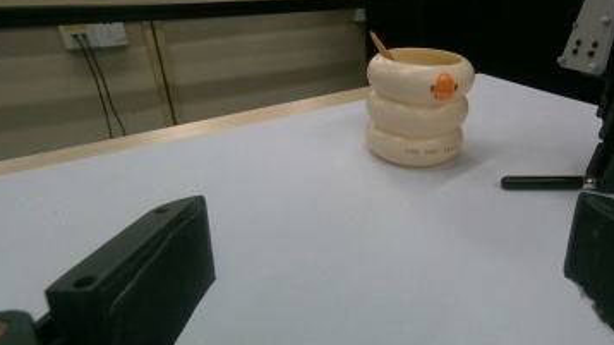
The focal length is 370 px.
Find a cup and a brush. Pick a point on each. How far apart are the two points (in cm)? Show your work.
Cup: pixel (414, 105), depth ≈ 34.0 cm
Brush: pixel (542, 181), depth ≈ 34.2 cm
Gap across the image ≈ 13.8 cm
Depth gap = 34.2 - 34.0 = 0.2 cm
Distance = √(gap across the image² + depth gap²) = √(13.8² + 0.2²) = 13.8 cm
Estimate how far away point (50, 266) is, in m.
0.244
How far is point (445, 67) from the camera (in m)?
0.326
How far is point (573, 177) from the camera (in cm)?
34.3
